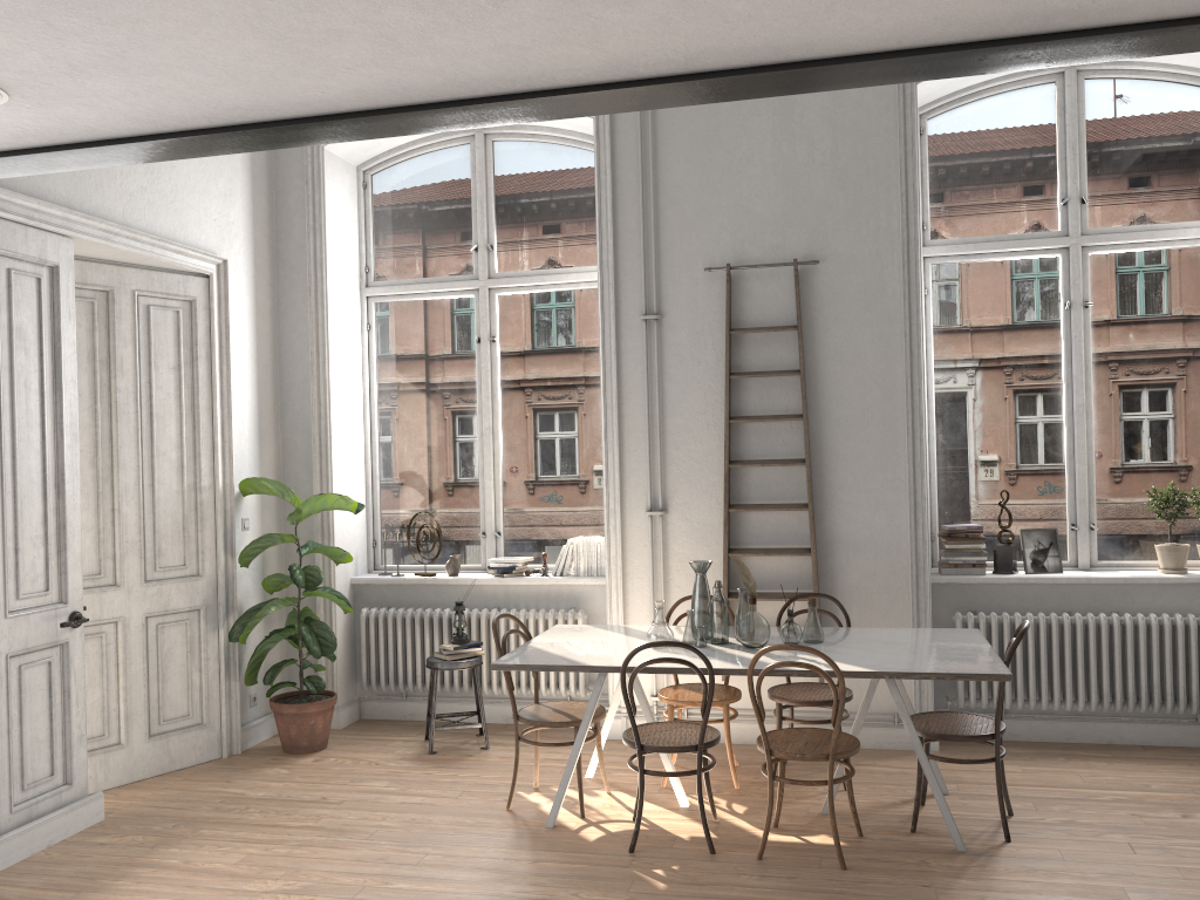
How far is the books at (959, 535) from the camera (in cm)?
611.1
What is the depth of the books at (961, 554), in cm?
611.3
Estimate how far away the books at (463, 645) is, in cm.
625.1
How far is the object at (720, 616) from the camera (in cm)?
501.1
